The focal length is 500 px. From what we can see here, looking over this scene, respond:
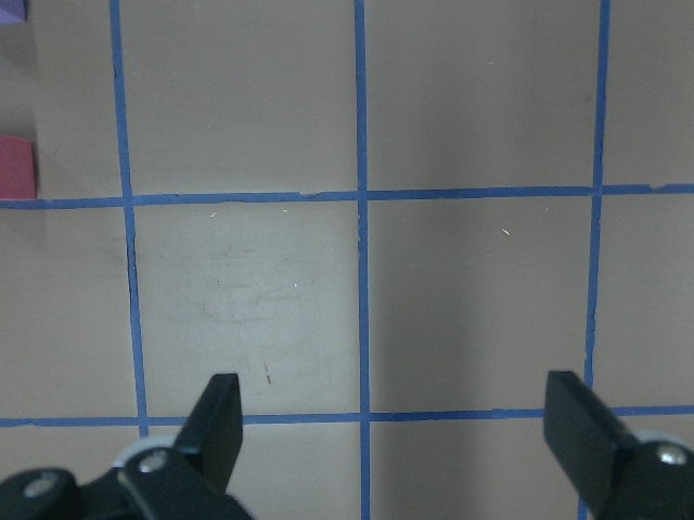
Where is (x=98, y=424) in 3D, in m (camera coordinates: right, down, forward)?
(-0.267, 0.172, 0.533)

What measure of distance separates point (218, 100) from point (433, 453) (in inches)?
16.91

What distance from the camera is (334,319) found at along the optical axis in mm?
526

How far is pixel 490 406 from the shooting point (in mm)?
531

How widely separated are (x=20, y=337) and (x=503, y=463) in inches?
20.75

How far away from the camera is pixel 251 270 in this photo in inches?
20.55

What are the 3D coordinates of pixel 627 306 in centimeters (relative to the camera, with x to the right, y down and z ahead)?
(29.0, 4.6, 52.6)

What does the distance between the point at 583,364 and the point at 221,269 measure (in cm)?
39.2

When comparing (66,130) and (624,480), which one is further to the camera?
(66,130)

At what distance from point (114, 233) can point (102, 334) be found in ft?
0.350

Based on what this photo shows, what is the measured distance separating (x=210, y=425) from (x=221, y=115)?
45.0cm

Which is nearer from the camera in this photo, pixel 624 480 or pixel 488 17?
pixel 624 480

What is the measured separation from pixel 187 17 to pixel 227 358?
1.142 ft

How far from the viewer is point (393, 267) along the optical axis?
0.522 m

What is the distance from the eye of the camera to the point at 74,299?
20.61 inches

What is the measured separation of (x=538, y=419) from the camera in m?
0.532

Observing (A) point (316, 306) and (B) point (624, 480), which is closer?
(B) point (624, 480)

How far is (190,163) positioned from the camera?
51.3cm

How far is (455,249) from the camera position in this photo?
52.1 cm

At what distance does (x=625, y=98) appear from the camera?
1.685 feet

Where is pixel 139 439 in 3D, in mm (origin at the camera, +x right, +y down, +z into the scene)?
(-224, 189, 535)
